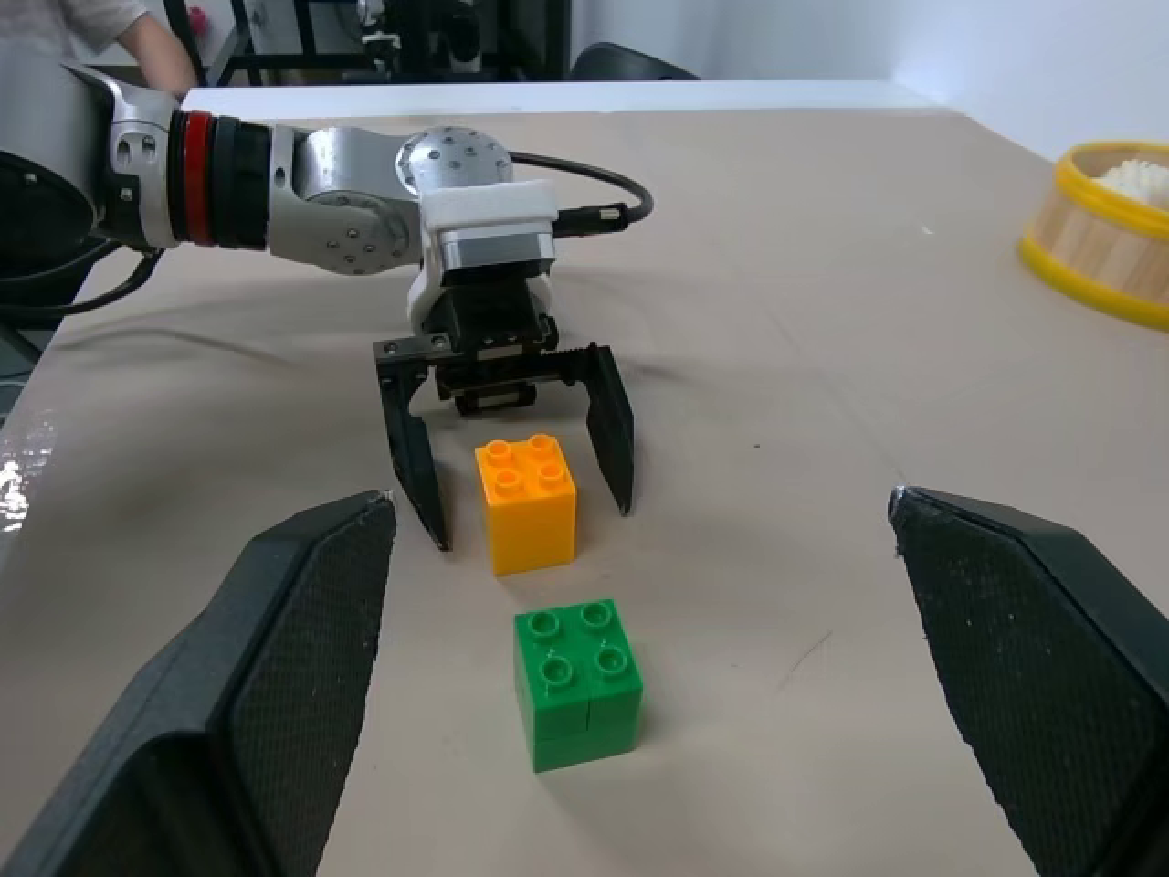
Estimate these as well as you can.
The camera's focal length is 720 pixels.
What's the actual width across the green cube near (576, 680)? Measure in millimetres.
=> 35 millimetres
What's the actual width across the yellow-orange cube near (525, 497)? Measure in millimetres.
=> 33 millimetres
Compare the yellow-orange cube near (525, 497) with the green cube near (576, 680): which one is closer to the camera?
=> The green cube
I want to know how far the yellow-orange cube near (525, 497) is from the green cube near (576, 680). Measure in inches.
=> 2.9 inches
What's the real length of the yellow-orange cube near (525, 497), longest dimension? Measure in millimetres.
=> 49 millimetres
